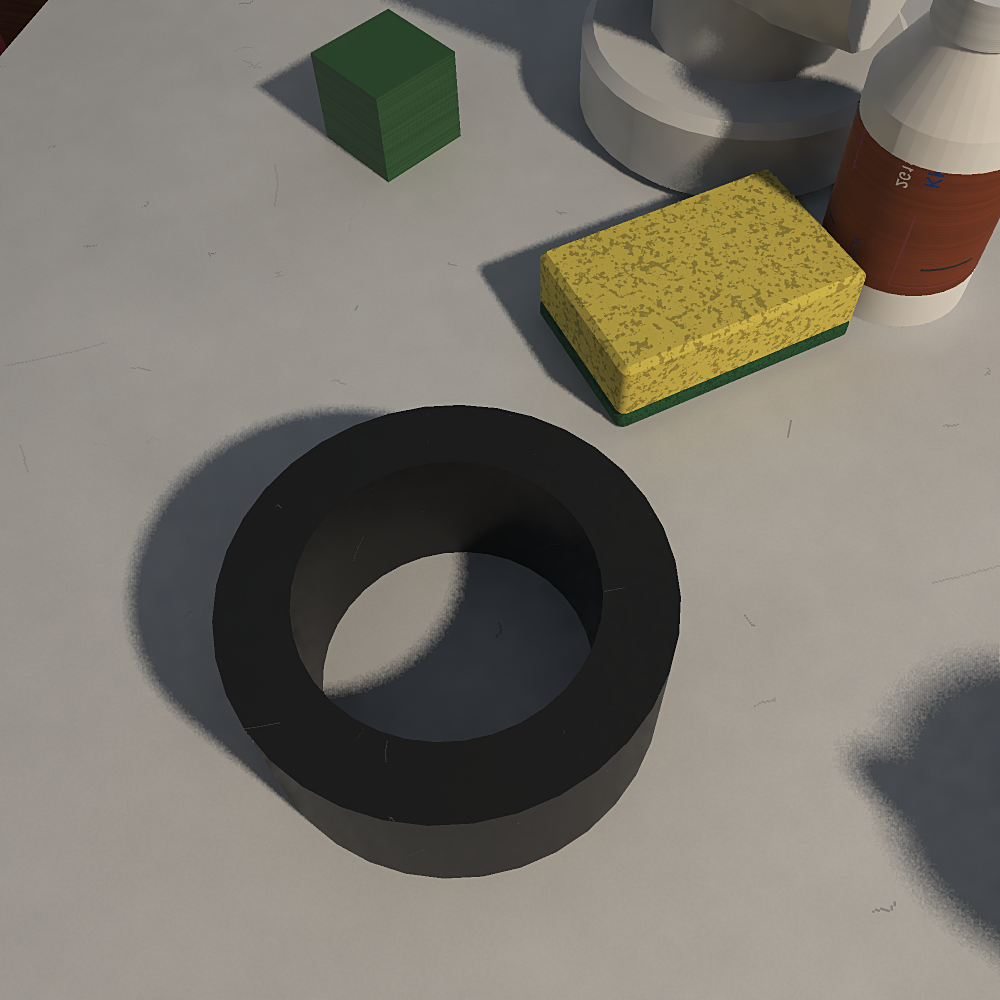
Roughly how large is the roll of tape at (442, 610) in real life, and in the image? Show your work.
Actual span ≈ 12.1 cm
Endpoints: (330, 437), (586, 831)
Span in the image = √((586 − 330)² + (831 − 437)²) = 470 px
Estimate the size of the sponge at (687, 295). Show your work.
Actual span ≈ 9.3 cm
Endpoints: (564, 348), (830, 236)
Span in the image = √((830 − 564)² + (348 − 236)²) = 289 px
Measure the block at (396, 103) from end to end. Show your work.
Actual span ≈ 5.2 cm
Endpoints: (353, 28), (426, 156)
Span in the image = √((426 − 353)² + (156 − 28)²) = 147 px
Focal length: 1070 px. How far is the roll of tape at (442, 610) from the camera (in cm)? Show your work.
Distance = focal length × actual span / span in the image = 1070 × 12.1 / 470 = 27.5 cm
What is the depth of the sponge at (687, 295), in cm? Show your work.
Distance = focal length × actual span / span in the image = 1070 × 9.3 / 289 = 34.4 cm
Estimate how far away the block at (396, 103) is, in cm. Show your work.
Distance = focal length × actual span / span in the image = 1070 × 5.2 / 147 = 37.9 cm
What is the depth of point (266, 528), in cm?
27.1
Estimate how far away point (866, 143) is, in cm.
32.1
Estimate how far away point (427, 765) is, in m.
0.237
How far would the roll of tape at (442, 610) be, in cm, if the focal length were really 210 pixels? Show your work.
Distance = focal length × actual span / span in the image = 210 × 12.1 / 470 = 5.4 cm
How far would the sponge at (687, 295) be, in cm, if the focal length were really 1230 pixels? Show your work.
Distance = focal length × actual span / span in the image = 1230 × 9.3 / 289 = 39.6 cm
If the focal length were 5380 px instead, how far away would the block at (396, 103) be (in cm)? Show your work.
Distance = focal length × actual span / span in the image = 5380 × 5.2 / 147 = 190.3 cm
